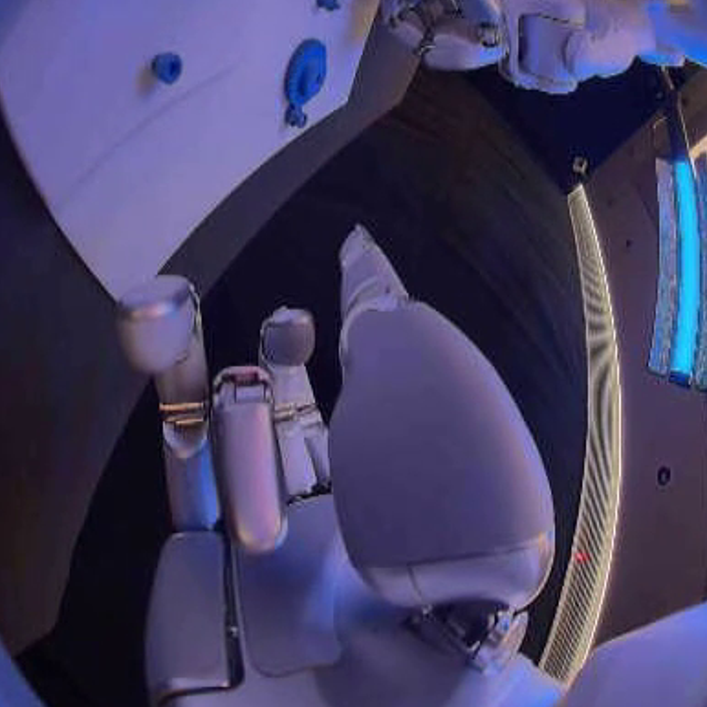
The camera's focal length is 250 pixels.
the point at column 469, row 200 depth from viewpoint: 104 cm.
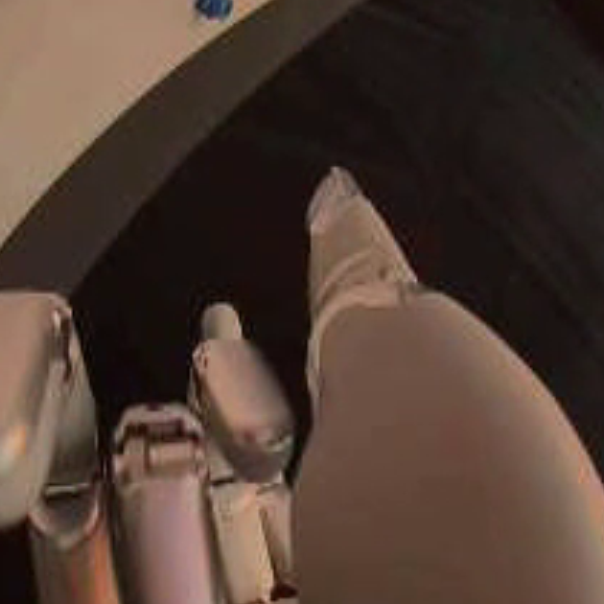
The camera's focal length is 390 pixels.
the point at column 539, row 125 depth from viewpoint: 117 cm.
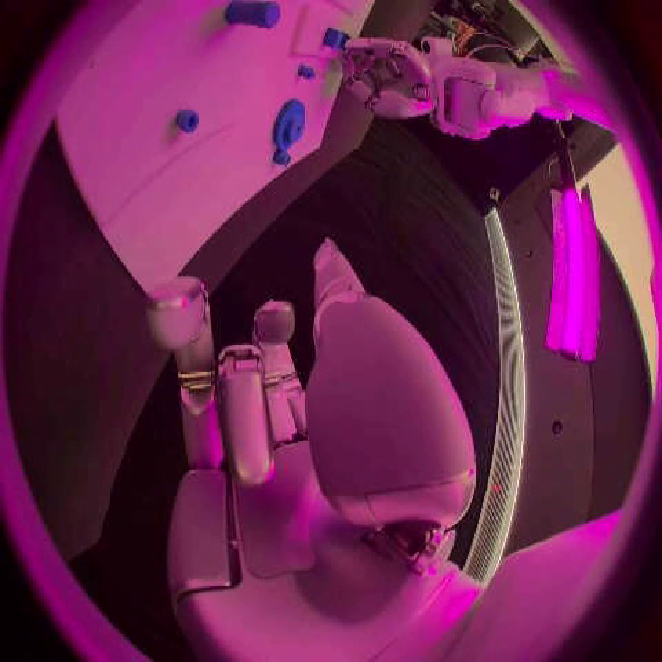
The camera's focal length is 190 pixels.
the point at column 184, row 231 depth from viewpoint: 16 cm.
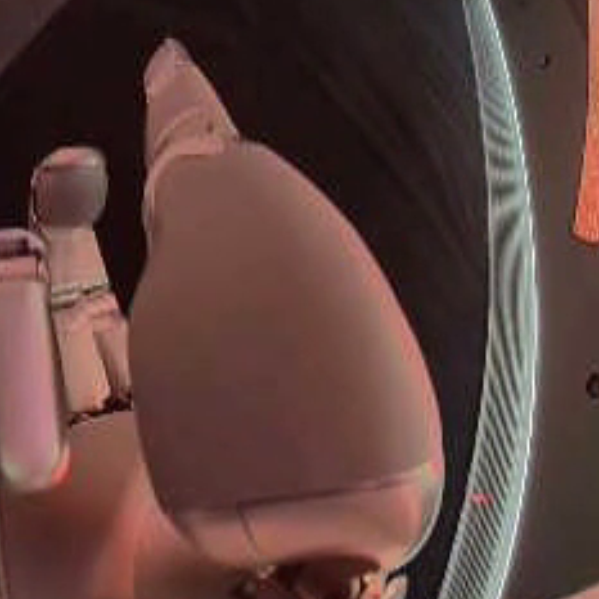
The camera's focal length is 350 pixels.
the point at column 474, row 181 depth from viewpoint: 152 cm.
